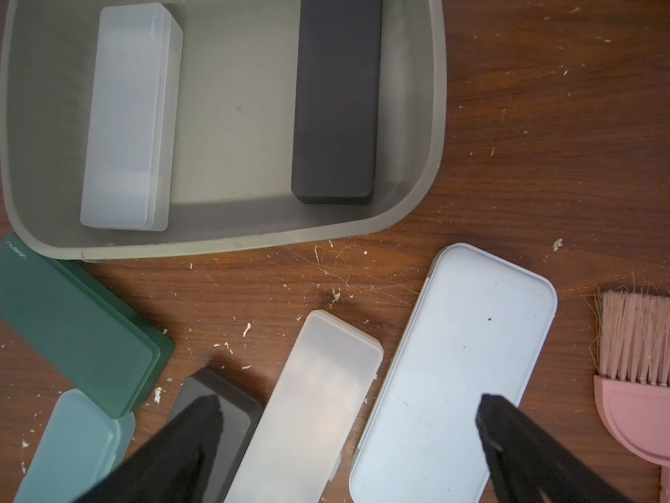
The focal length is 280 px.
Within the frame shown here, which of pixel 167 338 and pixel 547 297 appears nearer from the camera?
pixel 547 297

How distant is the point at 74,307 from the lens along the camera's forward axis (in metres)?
0.257

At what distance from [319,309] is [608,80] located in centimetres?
30.5

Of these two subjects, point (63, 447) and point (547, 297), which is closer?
point (547, 297)

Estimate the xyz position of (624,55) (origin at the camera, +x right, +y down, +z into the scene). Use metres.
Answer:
(0.243, -0.154, 0.238)

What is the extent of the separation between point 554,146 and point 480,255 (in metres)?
0.117

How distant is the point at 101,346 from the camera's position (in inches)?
9.83

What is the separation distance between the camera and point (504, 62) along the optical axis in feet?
0.821

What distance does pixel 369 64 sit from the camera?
21.9 centimetres

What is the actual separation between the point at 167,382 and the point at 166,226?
138mm

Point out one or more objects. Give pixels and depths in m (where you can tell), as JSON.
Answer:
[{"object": "clear case", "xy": [127, 117]}, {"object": "loose cases", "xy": [454, 349], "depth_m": 0.210}]

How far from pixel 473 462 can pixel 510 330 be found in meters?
0.091

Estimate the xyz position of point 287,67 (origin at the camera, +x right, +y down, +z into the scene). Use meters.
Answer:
(-0.045, -0.163, 0.268)

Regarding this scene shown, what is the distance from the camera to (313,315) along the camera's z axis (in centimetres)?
22.8

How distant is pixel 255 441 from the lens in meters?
0.227

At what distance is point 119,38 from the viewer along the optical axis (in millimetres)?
267

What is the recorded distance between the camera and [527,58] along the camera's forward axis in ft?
0.813

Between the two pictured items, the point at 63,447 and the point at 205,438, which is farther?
the point at 63,447
